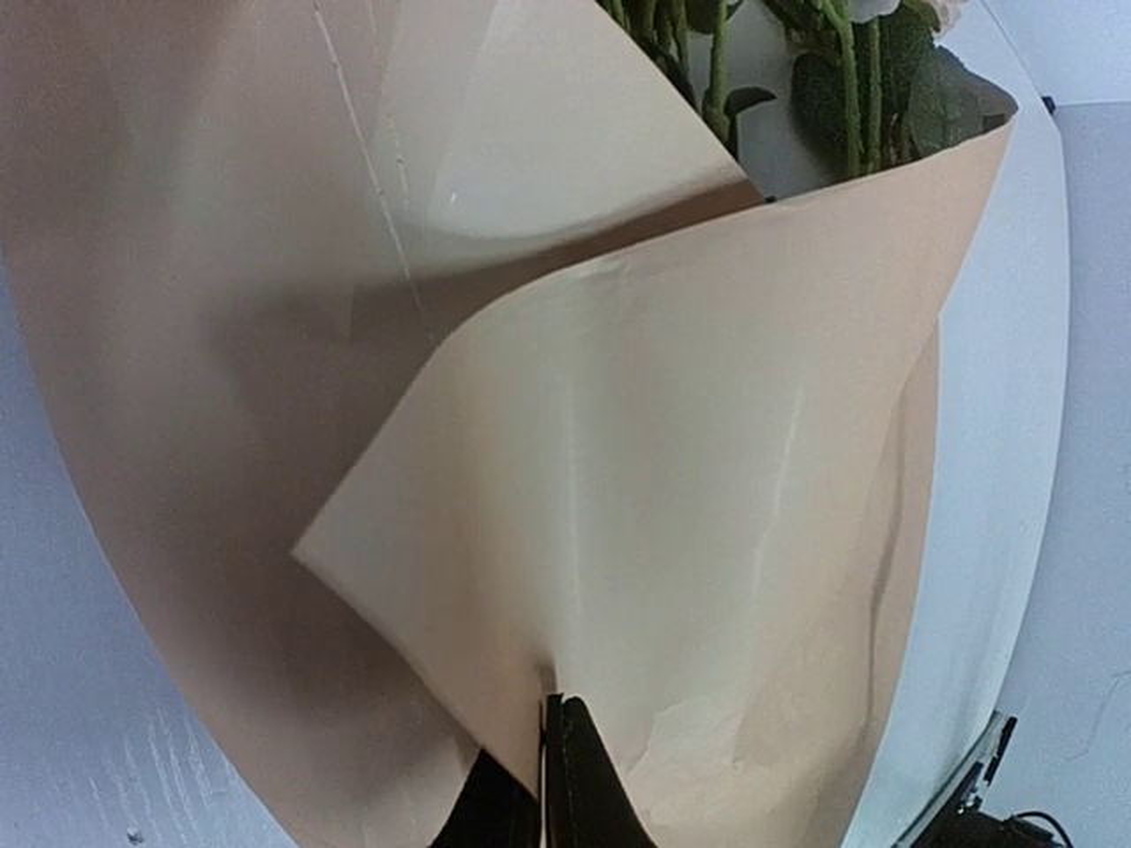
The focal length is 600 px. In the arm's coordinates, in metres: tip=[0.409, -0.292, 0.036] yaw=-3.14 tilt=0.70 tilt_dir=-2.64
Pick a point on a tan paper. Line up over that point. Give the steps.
Tan paper: pixel (260, 198)
Where the gripper would land: (475, 655)
Offset right in the picture ≈ -0.037 m
Offset up in the picture ≈ 0.086 m
Picture right, in the arm's axes = (cos(yaw), sin(yaw)) = (cos(-3.14), sin(-3.14)) = (-1.000, -0.002)
Picture up, in the arm's axes = (-sin(yaw), cos(yaw)) = (0.002, -1.000)
Move = offset right × picture right + offset up × picture up = -0.037 × (-1.000, -0.002) + 0.086 × (0.002, -1.000) = (0.037, -0.086) m
New position = tip + move = (0.409, -0.292) + (0.037, -0.086) = (0.446, -0.378) m
Length of the move = √(0.037² + (-0.086)²) = 0.094 m
Lined up to begin with (within 0.02 m)? 0.094 ≥ 0.02, so no
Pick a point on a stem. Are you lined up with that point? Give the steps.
Stem: pixel (873, 25)
Where the gripper would land: (475, 655)
Offset right in the picture ≈ 0.124 m
Offset up in the picture ≈ 0.165 m
Picture right, in the arm's axes = (cos(yaw), sin(yaw)) = (cos(-3.14), sin(-3.14)) = (-1.000, -0.002)
Picture up, in the arm's axes = (-sin(yaw), cos(yaw)) = (0.002, -1.000)
Move = offset right × picture right + offset up × picture up = 0.124 × (-1.000, -0.002) + 0.165 × (0.002, -1.000) = (-0.124, -0.165) m
New position = tip + move = (0.409, -0.292) + (-0.124, -0.165) = (0.285, -0.457) m
Length of the move = √((-0.124)² + (-0.165)²) = 0.206 m
Lined up (within 0.02 m)? 0.206 ≥ 0.02, so no
